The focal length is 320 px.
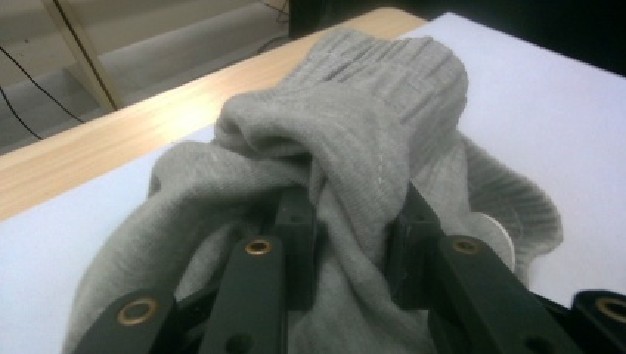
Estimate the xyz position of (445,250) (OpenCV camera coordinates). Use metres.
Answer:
(0.029, 0.016, 0.070)

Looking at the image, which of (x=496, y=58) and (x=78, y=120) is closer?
(x=496, y=58)

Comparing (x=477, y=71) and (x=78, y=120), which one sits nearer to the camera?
(x=477, y=71)

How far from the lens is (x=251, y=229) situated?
0.105 meters

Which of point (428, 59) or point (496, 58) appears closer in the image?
point (428, 59)

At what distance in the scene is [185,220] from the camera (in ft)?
0.307

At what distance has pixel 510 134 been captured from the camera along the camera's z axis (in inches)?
10.61

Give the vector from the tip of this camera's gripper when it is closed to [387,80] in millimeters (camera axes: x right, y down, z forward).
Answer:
(20, -45, 12)

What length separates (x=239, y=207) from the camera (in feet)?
0.331

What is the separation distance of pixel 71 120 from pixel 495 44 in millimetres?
1442

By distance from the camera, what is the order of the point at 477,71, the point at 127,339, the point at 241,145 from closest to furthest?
1. the point at 127,339
2. the point at 241,145
3. the point at 477,71

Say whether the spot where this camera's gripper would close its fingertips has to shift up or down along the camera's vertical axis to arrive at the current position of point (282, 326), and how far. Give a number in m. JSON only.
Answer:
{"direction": "down", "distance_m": 0.017}

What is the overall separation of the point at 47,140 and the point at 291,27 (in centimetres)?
138.6

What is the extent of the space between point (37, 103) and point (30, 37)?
1.338ft

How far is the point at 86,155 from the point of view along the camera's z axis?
27.1 cm

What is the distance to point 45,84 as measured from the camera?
1.338 metres

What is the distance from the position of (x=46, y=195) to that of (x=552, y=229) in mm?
336

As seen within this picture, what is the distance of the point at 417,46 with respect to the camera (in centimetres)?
14.6

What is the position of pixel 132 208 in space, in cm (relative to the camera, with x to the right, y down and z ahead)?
(-12.0, 2.1, 21.1)

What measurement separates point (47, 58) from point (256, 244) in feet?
4.367

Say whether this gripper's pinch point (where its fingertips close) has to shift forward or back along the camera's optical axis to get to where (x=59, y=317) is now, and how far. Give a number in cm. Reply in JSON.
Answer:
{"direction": "forward", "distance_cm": 5.3}

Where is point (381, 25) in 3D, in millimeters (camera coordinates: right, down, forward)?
(95, -210, 443)

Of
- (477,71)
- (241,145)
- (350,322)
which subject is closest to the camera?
(350,322)

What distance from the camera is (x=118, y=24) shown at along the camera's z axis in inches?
44.20

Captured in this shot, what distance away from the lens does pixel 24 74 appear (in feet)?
3.237

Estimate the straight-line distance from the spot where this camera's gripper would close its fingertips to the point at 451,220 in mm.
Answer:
40
